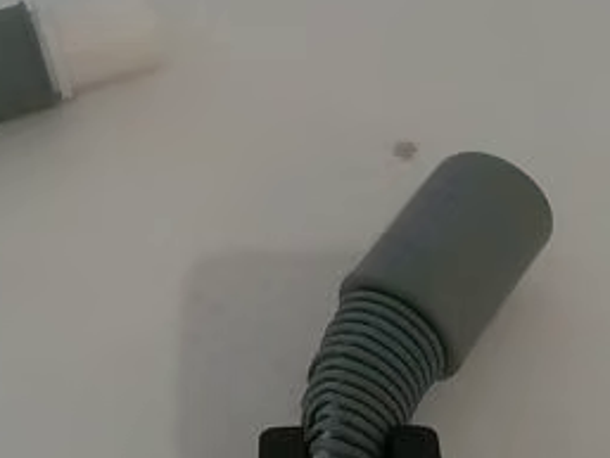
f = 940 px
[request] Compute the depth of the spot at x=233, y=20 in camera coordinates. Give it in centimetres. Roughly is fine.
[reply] The camera sees the spot at x=233, y=20 at a depth of 23 cm.
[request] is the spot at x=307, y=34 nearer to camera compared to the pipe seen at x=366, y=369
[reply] no
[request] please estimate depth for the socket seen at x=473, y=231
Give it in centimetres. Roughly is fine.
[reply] The socket seen at x=473, y=231 has a depth from the camera of 17 cm.
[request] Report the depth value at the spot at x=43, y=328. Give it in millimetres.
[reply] Relative to the camera, the spot at x=43, y=328 sits at a depth of 182 mm.
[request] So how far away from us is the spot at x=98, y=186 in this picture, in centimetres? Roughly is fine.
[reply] From the viewpoint of this photo, the spot at x=98, y=186 is 20 cm away.
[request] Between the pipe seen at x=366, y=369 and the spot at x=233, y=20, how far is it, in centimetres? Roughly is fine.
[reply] The direct distance between the spot at x=233, y=20 and the pipe seen at x=366, y=369 works out to 11 cm.
